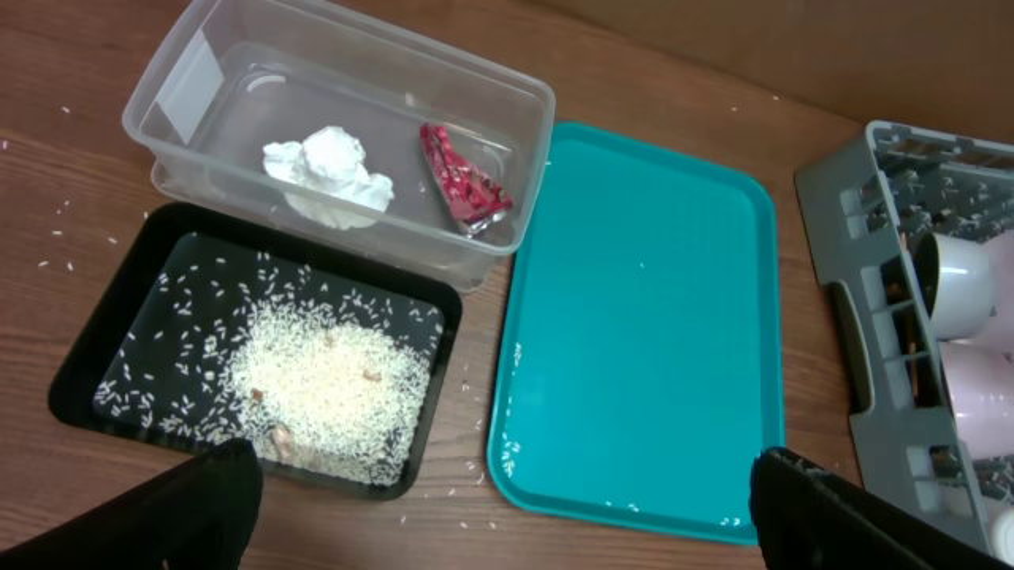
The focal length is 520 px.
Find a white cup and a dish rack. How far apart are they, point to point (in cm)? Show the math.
White cup: pixel (953, 262), depth ≈ 49.4 cm
Dish rack: pixel (916, 181), depth ≈ 65.4 cm
Difference in the image plane ≈ 14.5 cm
Depth difference = 65.4 − 49.4 = 16.0 cm
Distance = √(difference in the image plane² + depth difference²) = √(14.5² + 16.0²) = 21.6 cm
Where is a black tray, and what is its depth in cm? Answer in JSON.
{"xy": [184, 231], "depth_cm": 44.8}
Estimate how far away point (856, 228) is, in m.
0.575
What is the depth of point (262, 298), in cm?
45.0
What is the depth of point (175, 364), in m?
0.415
